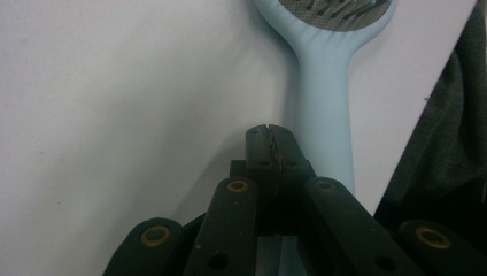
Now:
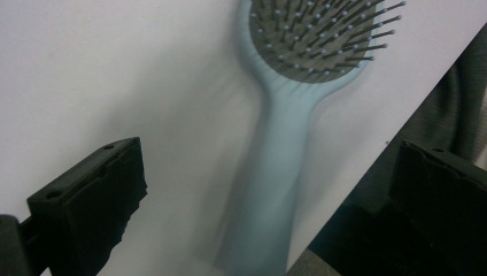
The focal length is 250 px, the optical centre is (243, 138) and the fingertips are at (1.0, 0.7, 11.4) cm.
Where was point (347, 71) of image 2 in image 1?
[382, 14]
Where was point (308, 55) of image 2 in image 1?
[336, 1]
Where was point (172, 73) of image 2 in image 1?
[179, 48]
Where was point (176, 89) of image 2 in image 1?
[185, 65]
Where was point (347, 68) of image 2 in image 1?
[383, 7]
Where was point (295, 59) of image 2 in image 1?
[324, 4]
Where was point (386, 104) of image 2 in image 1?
[416, 57]
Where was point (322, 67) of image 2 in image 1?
[355, 9]
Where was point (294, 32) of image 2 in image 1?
out of view
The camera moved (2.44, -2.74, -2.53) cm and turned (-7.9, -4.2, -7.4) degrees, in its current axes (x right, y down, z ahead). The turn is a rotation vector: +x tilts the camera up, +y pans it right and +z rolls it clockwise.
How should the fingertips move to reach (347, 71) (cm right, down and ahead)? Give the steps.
In image 1: (382, 14)
Lens distortion: small
Without the rotation = (382, 14) rotated by (7.9, 4.2, 7.4) degrees = (439, -17)
Parallax in x = 439 - 347 = 92 px
Pixels from centre = 439 - 243 = 196 px
Depth = (focal length * move right - pixels from centre * move ahead) / parallax = (250 * 2.44 - 196 * (-2.53)) / 92 = (610 - (-495.88)) / 92 = 1105.88 / 92 = 12.0 cm
Right of the camera = (x - centre x) * depth / focal length = (347 - 243) * 12.0 / 250 = 5.0 cm
Down from the camera = (y - centre y) * depth / focal length = (71 - 138) * 12.0 / 250 = -3.2 cm
From the fingertips = (right, down, depth) - fingertips = (5.0, -3.2, 12.0) - (1.0, 0.7, 11.4) = (4.0, -3.9, 0.6) cm
Between the fingers? no
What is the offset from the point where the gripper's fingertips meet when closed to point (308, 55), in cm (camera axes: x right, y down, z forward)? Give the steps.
In image 1: (336, 1)
Lens distortion: small
Without the rotation = (336, 1) rotated by (7.9, 4.2, 7.4) degrees = (389, -37)
Parallax in y = -37 - 55 = -92 px
Pixels from centre = -37 - 138 = -175 px
Depth = (focal length * move down - pixels from centre * move ahead) / parallax = (250 * (-2.74) - (-175) * (-2.53)) / (-92) = (-685 - 442.75) / (-92) = -1127.75 / (-92) = 12.3 cm
Right of the camera = (x - centre x) * depth / focal length = (308 - 243) * 12.3 / 250 = 3.2 cm
Down from the camera = (y - centre y) * depth / focal length = (55 - 138) * 12.3 / 250 = -4.1 cm
From the fingertips = (right, down, depth) - fingertips = (3.2, -4.1, 12.3) - (1.0, 0.7, 11.4) = (2.2, -4.8, 0.9) cm
Between the fingers? no
